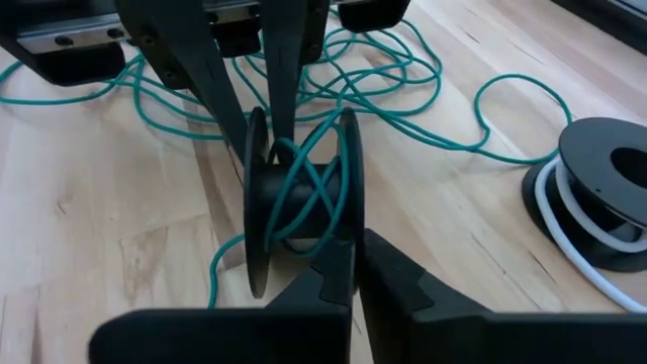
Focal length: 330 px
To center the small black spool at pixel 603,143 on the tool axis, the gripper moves 0.12 metres to the right and 0.02 metres up.
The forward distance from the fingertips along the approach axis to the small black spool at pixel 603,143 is 0.05 metres.
